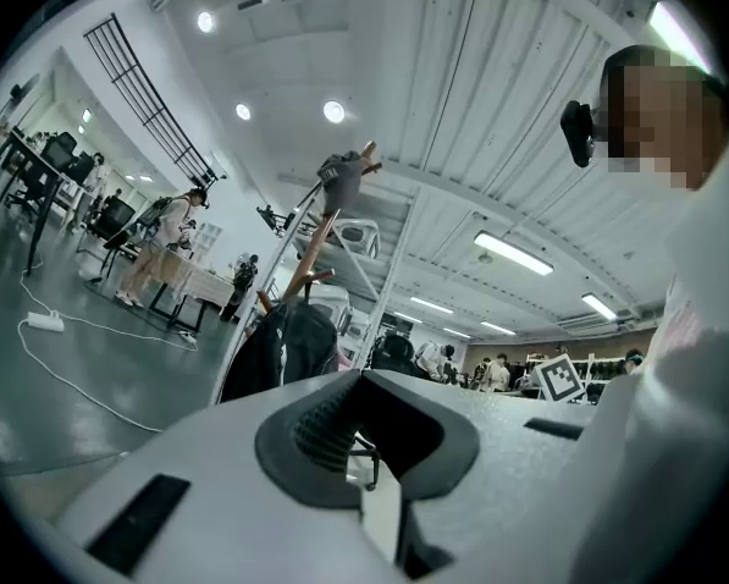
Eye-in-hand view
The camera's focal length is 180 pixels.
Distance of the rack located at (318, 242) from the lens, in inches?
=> 18.2 inches.
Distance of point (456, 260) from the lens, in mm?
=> 3172 millimeters.
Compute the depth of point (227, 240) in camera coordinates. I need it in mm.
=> 3734 millimeters.
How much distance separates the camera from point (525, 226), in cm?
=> 164.7 centimeters.
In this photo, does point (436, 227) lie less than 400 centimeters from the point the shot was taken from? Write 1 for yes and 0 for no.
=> 1
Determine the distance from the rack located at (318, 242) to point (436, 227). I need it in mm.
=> 2556 millimeters.
